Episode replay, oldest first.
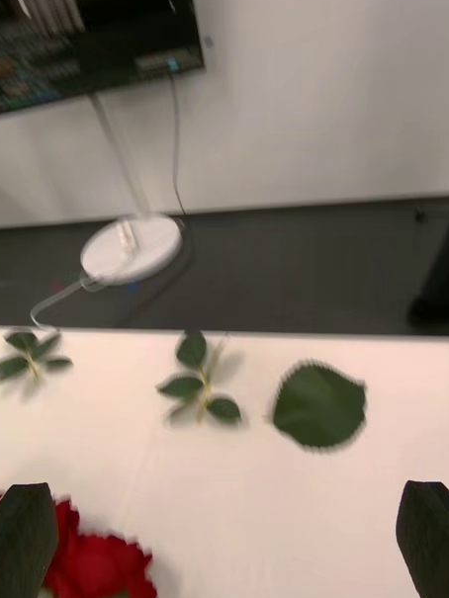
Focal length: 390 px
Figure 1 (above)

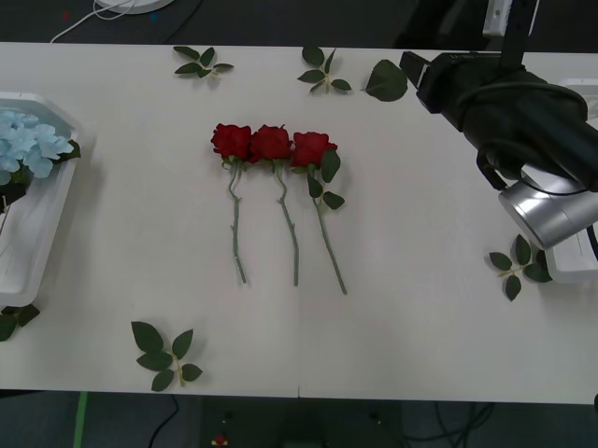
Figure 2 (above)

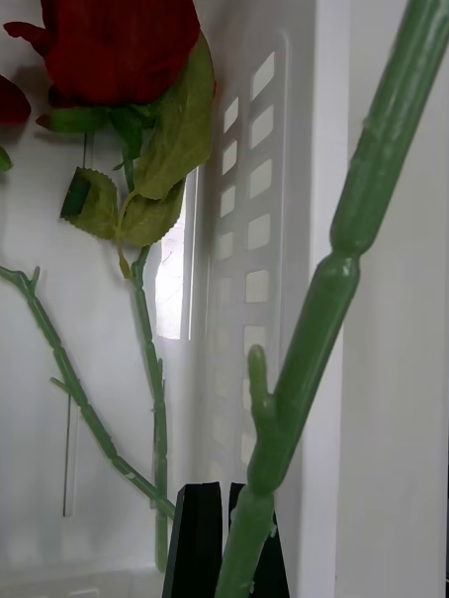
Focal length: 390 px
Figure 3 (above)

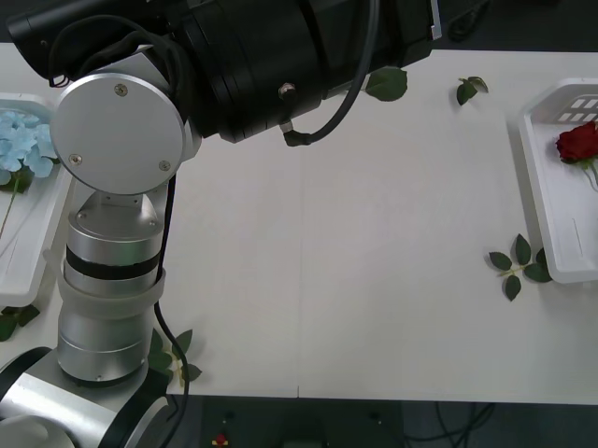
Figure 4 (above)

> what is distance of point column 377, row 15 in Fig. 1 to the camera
approx. 140 cm
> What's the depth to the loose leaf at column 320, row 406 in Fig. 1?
approx. 39 cm
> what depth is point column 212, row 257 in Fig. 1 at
approx. 192 cm
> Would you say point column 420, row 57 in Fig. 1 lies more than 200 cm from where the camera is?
no
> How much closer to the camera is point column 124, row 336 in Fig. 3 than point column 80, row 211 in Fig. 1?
213 cm
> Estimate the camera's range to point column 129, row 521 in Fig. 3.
approx. 22 cm
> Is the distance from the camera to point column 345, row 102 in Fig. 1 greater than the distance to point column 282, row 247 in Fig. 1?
no
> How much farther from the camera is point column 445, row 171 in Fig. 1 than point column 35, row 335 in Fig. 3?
156 cm
